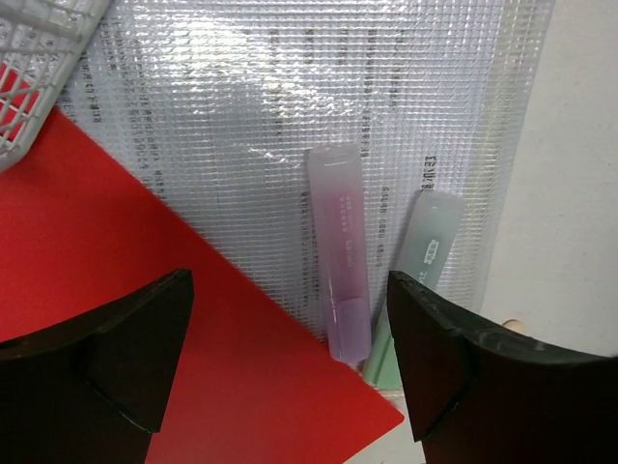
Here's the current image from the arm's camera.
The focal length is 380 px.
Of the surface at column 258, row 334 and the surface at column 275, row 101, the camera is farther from the surface at column 258, row 334.
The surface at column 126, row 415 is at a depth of 9cm.
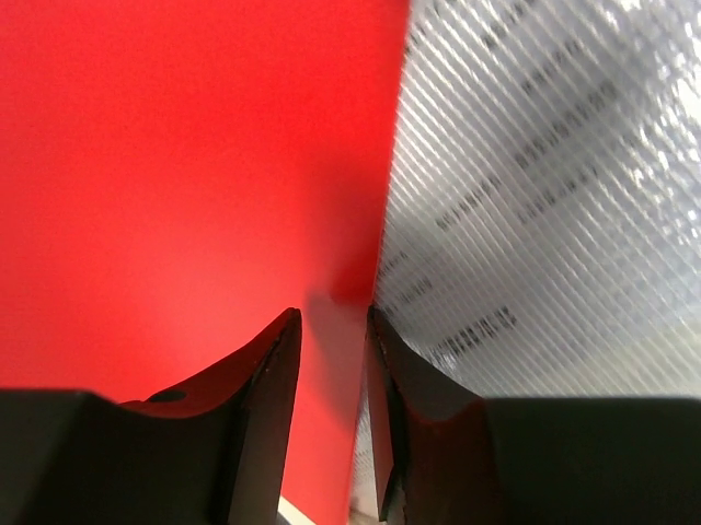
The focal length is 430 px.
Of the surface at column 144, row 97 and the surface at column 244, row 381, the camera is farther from the surface at column 144, row 97.
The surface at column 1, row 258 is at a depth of 24cm.
